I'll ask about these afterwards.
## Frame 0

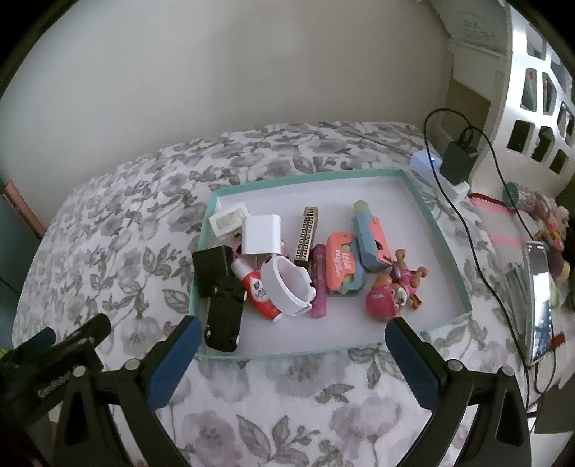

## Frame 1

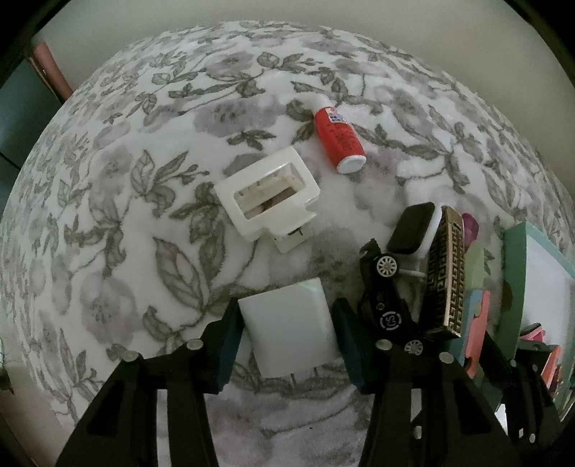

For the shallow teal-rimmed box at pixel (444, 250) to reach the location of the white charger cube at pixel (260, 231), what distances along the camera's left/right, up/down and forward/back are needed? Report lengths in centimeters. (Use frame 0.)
left: 21.9 centimetres, up: 2.0 centimetres and forward: 0.7 centimetres

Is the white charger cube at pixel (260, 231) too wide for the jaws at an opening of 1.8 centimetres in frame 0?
yes

